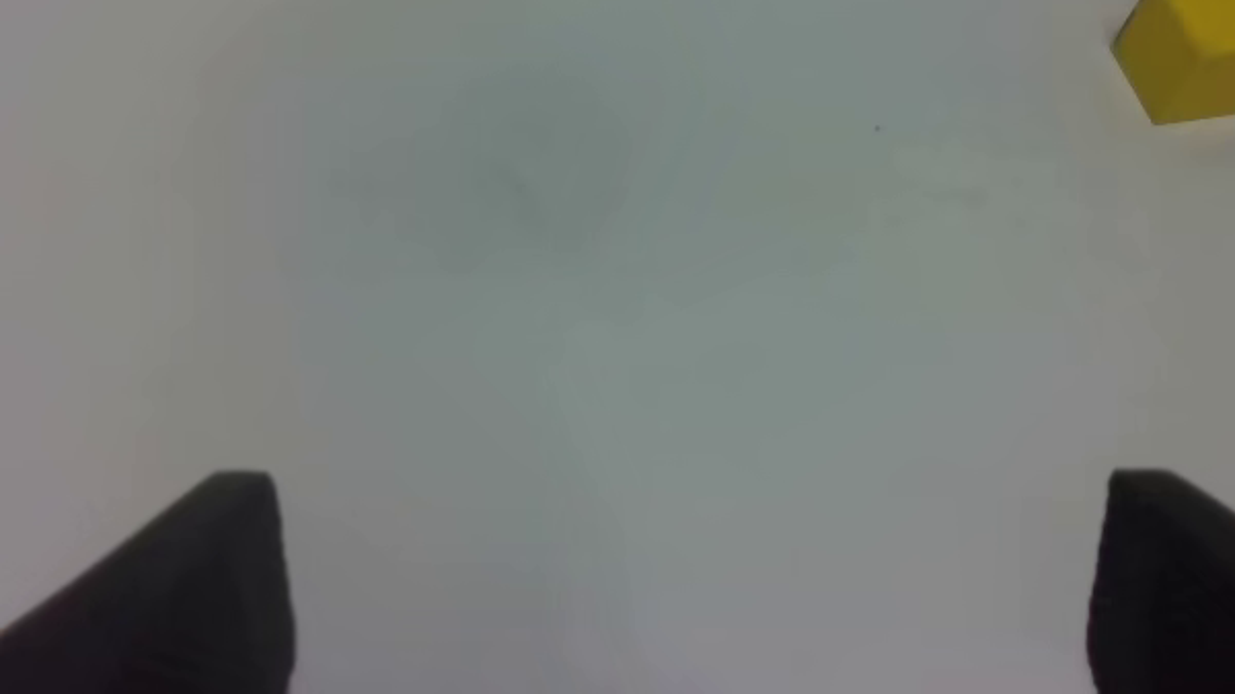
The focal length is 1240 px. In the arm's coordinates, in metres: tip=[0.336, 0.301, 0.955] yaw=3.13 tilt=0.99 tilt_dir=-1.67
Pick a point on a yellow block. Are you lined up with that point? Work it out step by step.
Yellow block: at (1203, 46)
Where the gripper would land, going straight down: below the image
Error right in the image ≈ 0.210 m
Error up in the image ≈ 0.239 m
Image right, in the arm's axes = (cos(yaw), sin(yaw)) = (cos(3.13), sin(3.13)) = (-1.000, 0.012)
Image up, in the arm's axes = (-sin(yaw), cos(yaw)) = (-0.012, -1.000)
Move = error right * image right + error up * image up = 0.210 * (-1.000, 0.012) + 0.239 * (-0.012, -1.000) = (-0.213, -0.236) m
Goal = tip + move = (0.336, 0.301) + (-0.213, -0.236) = (0.123, 0.065) m
Distance to move = sqrt((-0.213)^2 + (-0.236)^2) = 0.318 m
Lined up (within 0.02 m)? 0.318 >= 0.02, so no
